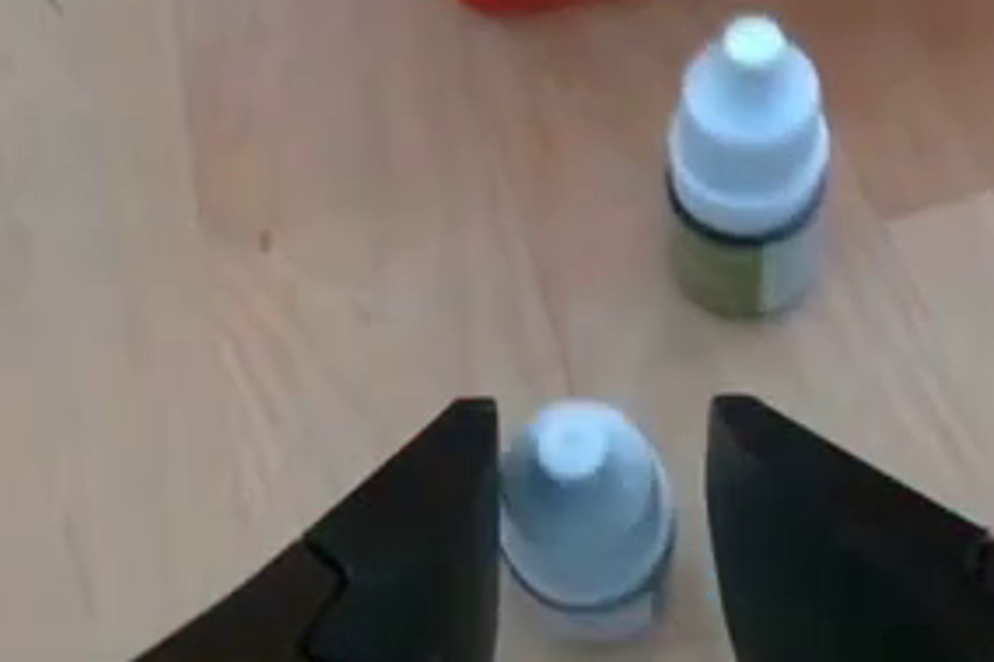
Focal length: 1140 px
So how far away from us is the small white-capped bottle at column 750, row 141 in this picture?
12.2 cm
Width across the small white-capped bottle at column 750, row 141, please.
1.8 cm
